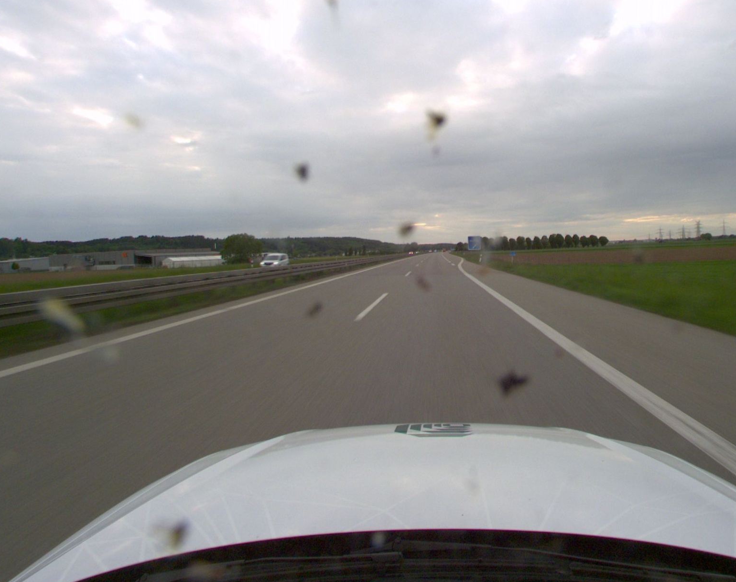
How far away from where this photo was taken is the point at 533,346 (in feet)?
23.2

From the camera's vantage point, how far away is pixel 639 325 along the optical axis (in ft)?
28.0

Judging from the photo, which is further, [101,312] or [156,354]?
[101,312]

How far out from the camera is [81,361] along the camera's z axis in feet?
24.3

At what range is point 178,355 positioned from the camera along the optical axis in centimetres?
760

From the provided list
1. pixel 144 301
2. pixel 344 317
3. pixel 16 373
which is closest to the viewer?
pixel 16 373

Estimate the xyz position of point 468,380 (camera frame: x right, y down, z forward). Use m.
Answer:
(1.21, 1.02, 5.43)

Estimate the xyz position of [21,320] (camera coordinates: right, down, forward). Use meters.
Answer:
(-5.76, 0.44, 8.75)

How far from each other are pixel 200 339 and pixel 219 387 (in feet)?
11.3

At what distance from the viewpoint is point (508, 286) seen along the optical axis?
60.9 ft

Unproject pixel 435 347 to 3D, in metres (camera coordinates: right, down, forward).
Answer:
(1.08, 0.85, 7.20)

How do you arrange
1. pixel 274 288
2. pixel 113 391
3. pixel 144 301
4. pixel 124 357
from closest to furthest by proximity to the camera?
pixel 113 391
pixel 124 357
pixel 144 301
pixel 274 288

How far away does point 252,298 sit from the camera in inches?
638

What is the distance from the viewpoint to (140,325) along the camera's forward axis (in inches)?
425

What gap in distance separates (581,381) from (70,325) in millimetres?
10079

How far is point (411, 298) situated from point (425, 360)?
8361mm

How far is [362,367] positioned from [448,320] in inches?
163

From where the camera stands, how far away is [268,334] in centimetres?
906

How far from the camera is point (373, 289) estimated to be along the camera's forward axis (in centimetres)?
1861

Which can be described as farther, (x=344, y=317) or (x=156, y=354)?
(x=344, y=317)

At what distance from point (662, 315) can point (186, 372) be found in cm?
938

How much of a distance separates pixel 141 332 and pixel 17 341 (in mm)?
1832

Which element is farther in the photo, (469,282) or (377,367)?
(469,282)
